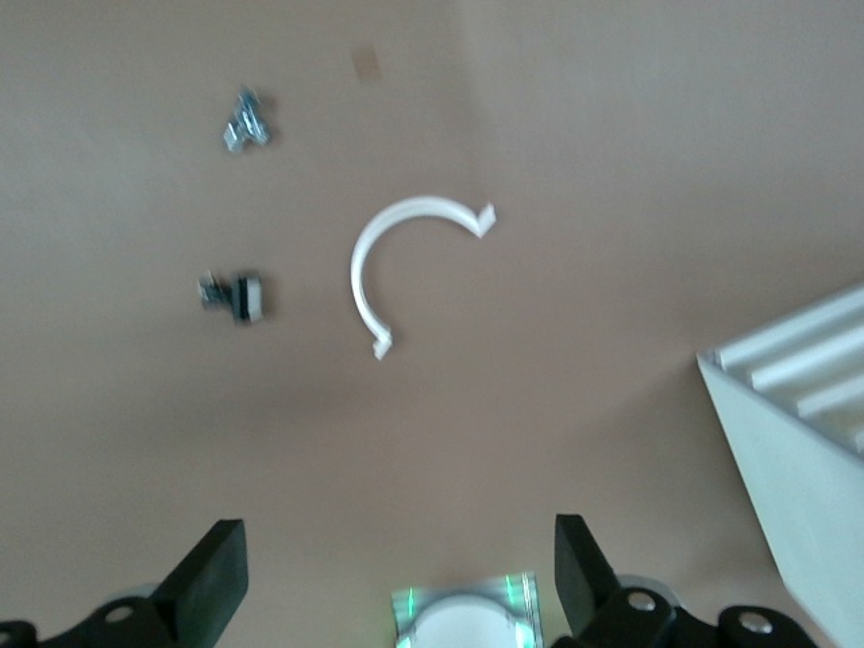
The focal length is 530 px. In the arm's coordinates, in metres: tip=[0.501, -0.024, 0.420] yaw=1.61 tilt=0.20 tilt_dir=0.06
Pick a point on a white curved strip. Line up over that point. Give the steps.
White curved strip: pixel (367, 249)
Where the gripper would land: (424, 274)
Offset right in the image ≈ -0.059 m
Offset up in the image ≈ 0.030 m
Image right, in the arm's axes = (cos(yaw), sin(yaw)) = (cos(1.61), sin(1.61)) = (-0.039, 0.999)
Image up, in the arm's axes = (-sin(yaw), cos(yaw)) = (-0.999, -0.039)
Move = offset right × image right + offset up × image up = -0.059 × (-0.039, 0.999) + 0.030 × (-0.999, -0.039) = (-0.028, -0.060) m
Target = tip + move = (0.501, -0.024) + (-0.028, -0.060) = (0.473, -0.084) m
Length of the move = √((-0.028)² + (-0.060)²) = 0.066 m
Already lined up (within 0.02 m)? 0.066 ≥ 0.02, so no
